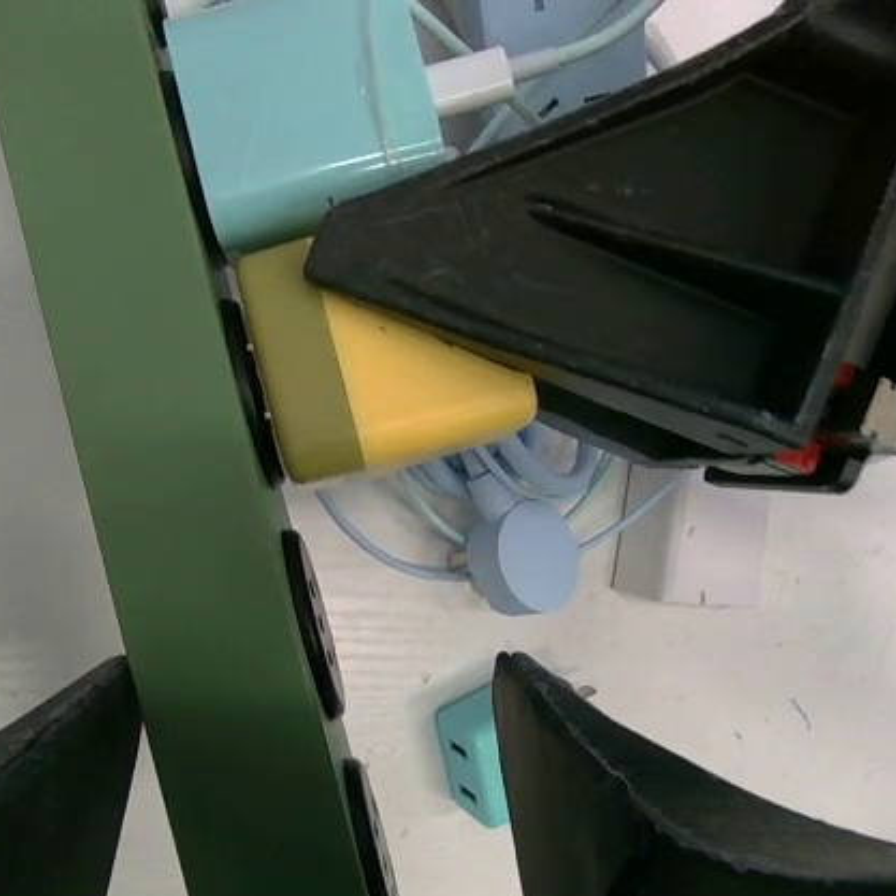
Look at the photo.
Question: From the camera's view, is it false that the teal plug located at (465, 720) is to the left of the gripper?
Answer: yes

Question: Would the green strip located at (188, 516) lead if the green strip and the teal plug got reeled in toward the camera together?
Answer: yes

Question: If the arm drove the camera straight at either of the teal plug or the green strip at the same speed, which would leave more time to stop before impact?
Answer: the teal plug

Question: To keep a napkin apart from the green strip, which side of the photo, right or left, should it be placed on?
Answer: right

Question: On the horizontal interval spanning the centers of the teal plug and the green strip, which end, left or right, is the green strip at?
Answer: left

